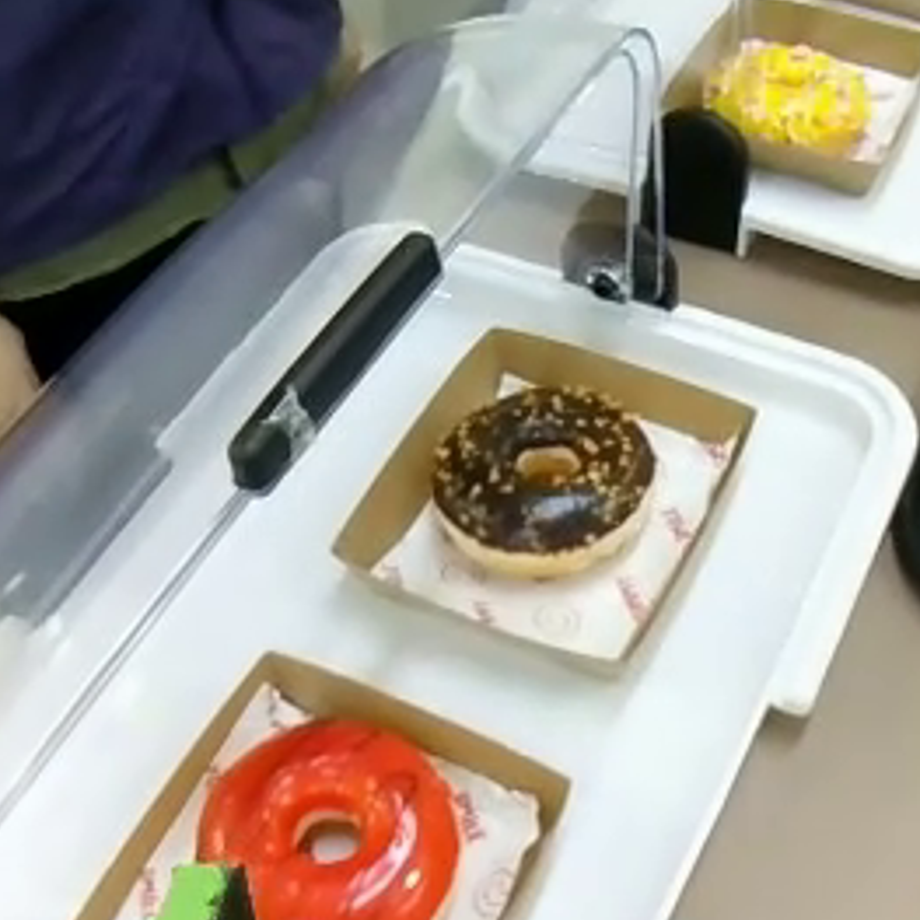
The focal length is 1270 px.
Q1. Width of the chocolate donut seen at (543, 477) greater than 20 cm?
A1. No

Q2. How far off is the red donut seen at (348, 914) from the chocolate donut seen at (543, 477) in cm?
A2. 20.2 cm

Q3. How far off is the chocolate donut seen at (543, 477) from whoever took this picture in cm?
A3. 52.2 cm

